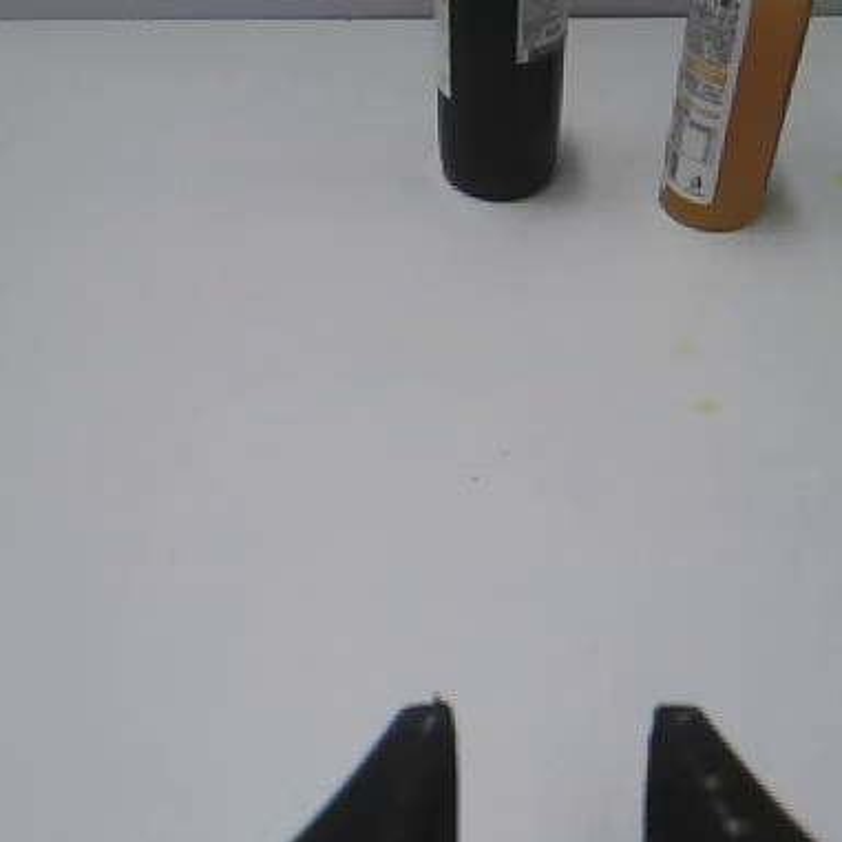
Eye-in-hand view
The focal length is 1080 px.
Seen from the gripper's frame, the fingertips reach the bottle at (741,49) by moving 8.3 cm to the right, 8.2 cm up and 38.9 cm forward.
